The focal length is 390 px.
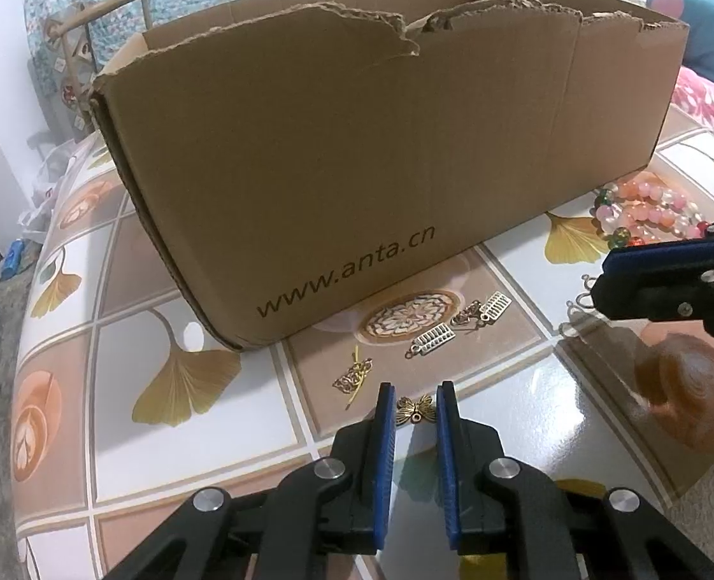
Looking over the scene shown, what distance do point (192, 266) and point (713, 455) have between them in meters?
0.191

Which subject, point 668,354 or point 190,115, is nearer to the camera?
point 190,115

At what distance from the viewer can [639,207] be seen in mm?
178

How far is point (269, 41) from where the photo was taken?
76mm

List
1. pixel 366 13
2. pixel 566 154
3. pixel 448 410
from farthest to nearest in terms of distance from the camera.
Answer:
pixel 566 154
pixel 448 410
pixel 366 13

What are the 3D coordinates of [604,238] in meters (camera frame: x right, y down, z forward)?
(0.124, -0.027, 0.169)

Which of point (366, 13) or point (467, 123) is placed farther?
point (467, 123)

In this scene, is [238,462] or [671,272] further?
[238,462]

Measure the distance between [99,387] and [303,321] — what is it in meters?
0.103

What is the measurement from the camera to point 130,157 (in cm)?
8.0

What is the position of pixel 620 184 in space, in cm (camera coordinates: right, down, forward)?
(16.0, -6.8, 19.6)

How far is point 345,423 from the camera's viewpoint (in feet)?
0.416

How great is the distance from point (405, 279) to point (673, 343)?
0.121 metres

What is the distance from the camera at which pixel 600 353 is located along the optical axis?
12.8cm

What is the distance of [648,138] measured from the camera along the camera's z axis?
0.618ft

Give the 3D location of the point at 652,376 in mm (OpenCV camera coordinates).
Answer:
(112, 33, 116)

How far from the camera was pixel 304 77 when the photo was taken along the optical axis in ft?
0.284

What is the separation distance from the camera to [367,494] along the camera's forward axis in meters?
0.074

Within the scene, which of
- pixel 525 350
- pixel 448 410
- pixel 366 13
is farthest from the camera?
pixel 525 350

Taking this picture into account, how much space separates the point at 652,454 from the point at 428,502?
0.080m

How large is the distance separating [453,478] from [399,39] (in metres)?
0.108

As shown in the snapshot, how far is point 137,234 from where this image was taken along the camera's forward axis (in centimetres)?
21.9

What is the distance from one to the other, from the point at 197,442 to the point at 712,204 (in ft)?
1.062
